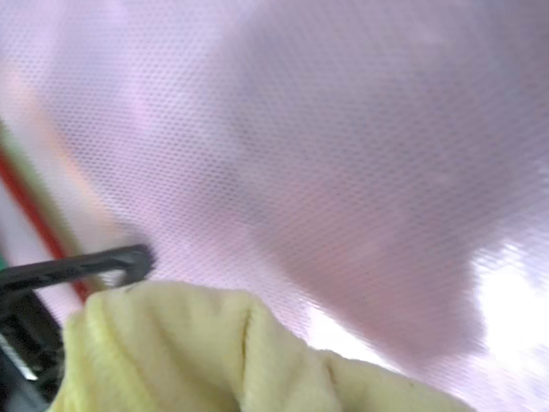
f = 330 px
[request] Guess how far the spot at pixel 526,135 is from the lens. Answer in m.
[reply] 0.092 metres.
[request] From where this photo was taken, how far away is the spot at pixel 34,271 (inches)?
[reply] 6.0 inches.
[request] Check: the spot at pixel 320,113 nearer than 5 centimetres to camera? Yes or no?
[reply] No.
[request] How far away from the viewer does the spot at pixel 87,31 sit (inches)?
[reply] 6.1 inches.
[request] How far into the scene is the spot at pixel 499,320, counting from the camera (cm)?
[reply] 10.8 centimetres.
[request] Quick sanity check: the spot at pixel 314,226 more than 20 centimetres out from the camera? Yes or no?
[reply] No.
